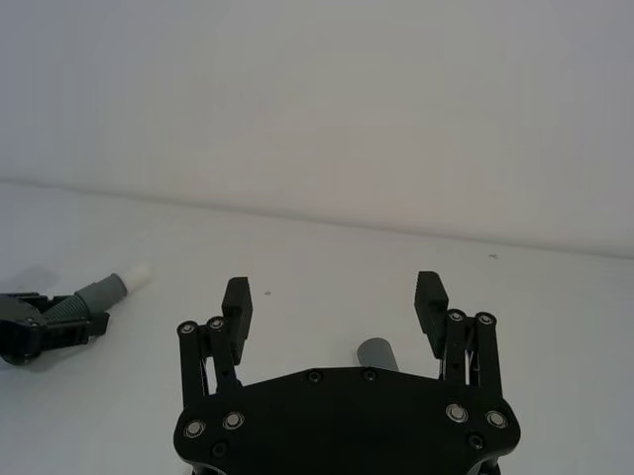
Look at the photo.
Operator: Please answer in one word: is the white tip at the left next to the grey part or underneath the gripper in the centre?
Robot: Next
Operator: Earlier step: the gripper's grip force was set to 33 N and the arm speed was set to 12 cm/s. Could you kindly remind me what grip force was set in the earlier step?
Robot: 33 N
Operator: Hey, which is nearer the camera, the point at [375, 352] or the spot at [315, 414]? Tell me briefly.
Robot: The spot at [315, 414], by the look of it.
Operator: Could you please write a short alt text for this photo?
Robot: A black robot gripper reaches over a plain white surface with a grey cylindrical object on it, while another gripper holds a grey and white piece at the left.
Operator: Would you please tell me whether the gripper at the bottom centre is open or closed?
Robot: It is open.
